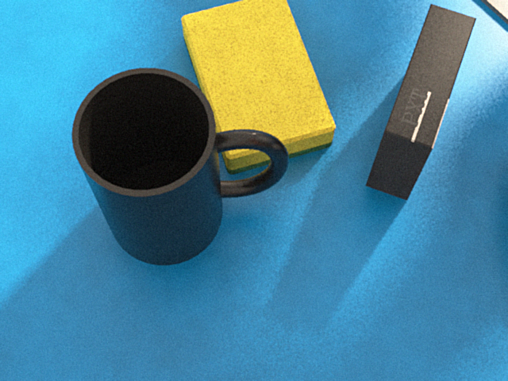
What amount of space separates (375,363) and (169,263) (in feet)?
0.419

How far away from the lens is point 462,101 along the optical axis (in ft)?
1.649

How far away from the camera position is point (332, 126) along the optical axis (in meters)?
0.468

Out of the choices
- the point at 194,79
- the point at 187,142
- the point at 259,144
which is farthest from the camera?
the point at 194,79

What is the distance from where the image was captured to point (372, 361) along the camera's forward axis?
1.447 ft

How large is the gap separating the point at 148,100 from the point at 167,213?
0.209ft

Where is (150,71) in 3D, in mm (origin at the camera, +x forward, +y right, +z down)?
(388, -50, -57)

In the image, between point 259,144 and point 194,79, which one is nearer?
point 259,144

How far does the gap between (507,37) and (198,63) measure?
7.96 inches

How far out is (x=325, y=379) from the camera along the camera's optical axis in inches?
17.22

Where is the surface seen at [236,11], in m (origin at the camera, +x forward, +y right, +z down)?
(0.497, -0.011, -0.110)

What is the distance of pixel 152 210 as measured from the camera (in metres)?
0.380

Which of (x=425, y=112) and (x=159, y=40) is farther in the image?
(x=159, y=40)

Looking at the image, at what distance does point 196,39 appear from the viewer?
489 mm

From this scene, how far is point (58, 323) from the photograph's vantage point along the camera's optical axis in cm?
44.8

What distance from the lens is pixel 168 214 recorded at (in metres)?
0.389

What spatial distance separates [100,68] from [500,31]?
259mm
